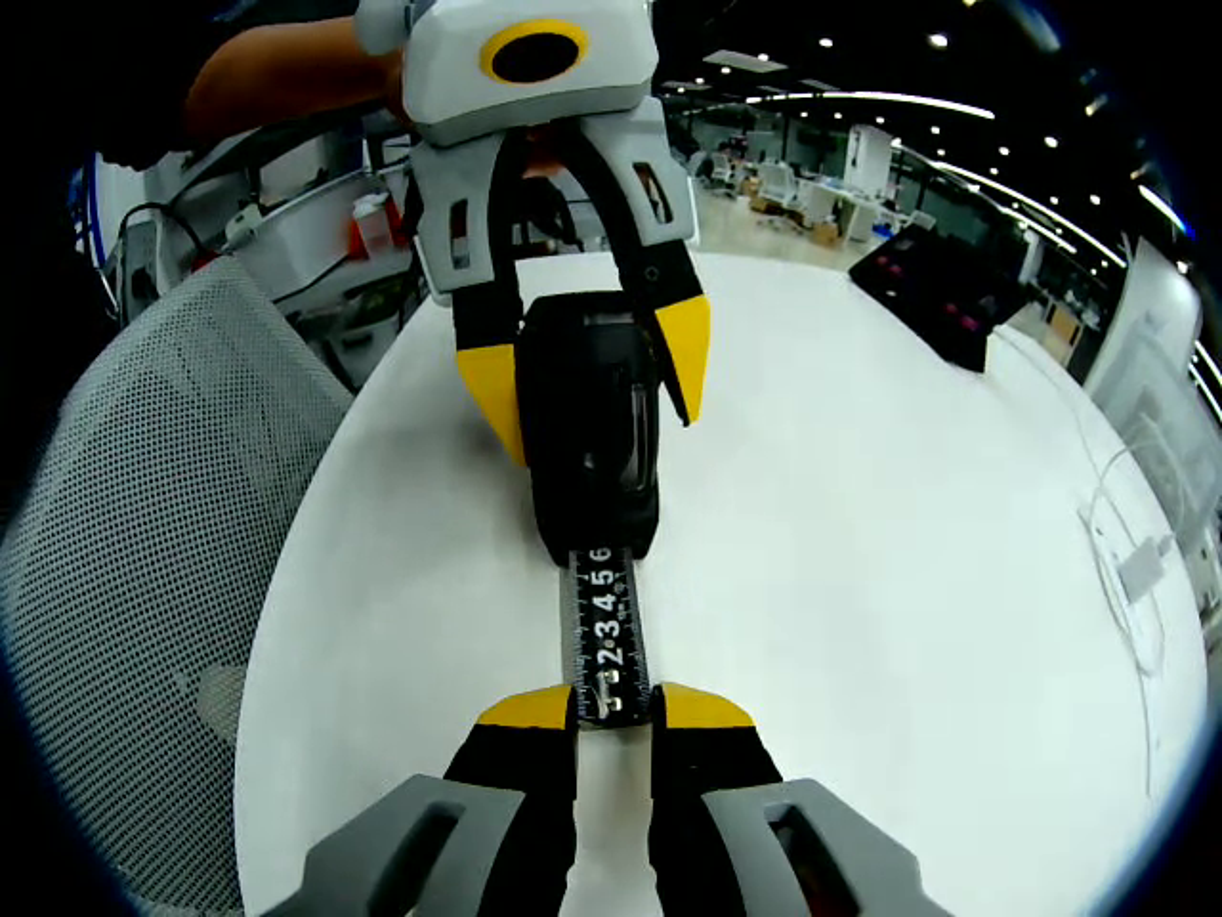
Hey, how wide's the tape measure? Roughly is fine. I'd put it at 23mm.
